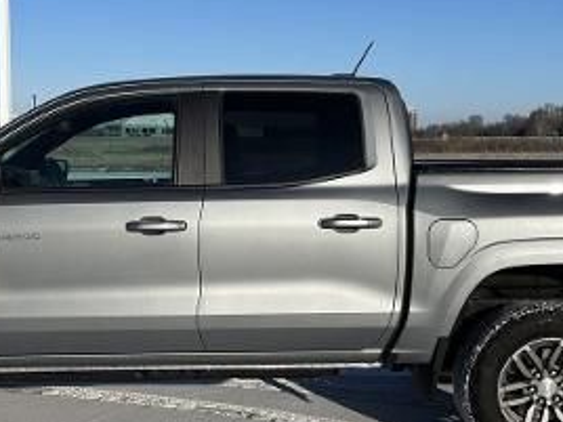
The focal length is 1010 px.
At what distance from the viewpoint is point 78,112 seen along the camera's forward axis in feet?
16.5

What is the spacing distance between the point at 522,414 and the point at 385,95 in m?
1.72

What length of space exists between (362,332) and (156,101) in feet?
5.06

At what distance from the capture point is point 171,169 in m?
5.01

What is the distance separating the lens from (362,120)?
5.11 meters

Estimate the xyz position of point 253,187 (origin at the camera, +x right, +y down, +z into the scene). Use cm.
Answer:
(-14, -11, 495)

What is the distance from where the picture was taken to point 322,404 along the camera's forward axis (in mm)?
6071

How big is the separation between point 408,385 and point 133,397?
183cm

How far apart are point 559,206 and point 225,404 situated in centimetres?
228

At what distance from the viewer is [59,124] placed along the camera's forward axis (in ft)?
16.5

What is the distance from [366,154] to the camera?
506 cm

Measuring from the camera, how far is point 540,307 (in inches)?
196

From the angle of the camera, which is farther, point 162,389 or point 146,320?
point 162,389

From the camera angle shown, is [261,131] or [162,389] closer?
[261,131]

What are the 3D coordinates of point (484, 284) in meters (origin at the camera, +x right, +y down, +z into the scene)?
(1.03, 0.38, 5.21)

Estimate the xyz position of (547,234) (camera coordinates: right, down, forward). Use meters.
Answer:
(1.27, 0.12, 4.97)

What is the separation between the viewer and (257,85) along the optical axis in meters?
5.17

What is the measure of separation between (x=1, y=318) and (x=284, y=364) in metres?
1.43

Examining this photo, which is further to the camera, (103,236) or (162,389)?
(162,389)

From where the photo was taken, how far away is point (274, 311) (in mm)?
4924

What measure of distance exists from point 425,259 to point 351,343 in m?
0.55
